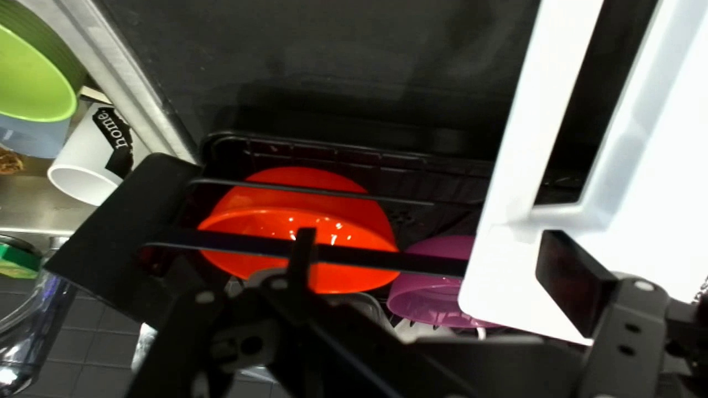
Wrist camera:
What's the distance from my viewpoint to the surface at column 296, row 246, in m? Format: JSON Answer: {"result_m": 0.137}
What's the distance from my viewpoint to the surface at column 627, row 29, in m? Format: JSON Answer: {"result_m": 0.214}
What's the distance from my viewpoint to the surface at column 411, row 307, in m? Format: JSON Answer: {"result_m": 0.335}
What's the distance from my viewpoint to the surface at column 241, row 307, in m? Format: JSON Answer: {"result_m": 0.110}
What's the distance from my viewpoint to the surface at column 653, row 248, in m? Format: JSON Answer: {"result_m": 0.162}
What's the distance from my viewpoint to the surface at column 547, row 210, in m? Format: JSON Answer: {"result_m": 0.169}
